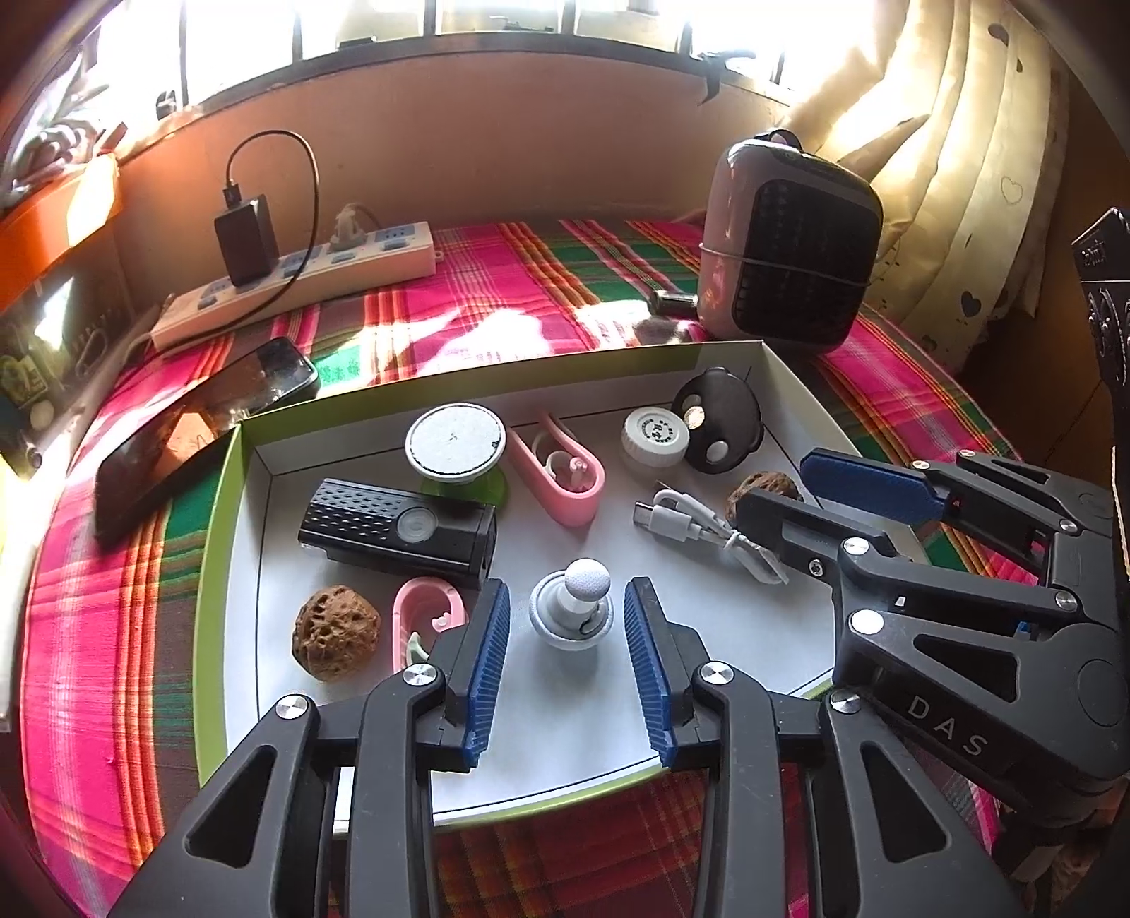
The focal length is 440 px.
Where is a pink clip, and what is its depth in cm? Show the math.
Position in the image: (566, 482)
Opposite edges: (529, 490), (584, 447)
Apparent span = sqrt((584 - 529)**2 + (490 - 447)**2) = 70 px
Physical span ~ 2.5 cm
Distance = focal length * physical span / apparent span = 440 * 2.5 / 70 = 15.7 cm
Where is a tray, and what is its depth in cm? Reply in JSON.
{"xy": [566, 737], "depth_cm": 11.3}
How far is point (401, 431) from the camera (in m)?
0.17
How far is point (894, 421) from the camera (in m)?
0.23
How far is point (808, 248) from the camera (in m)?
0.19
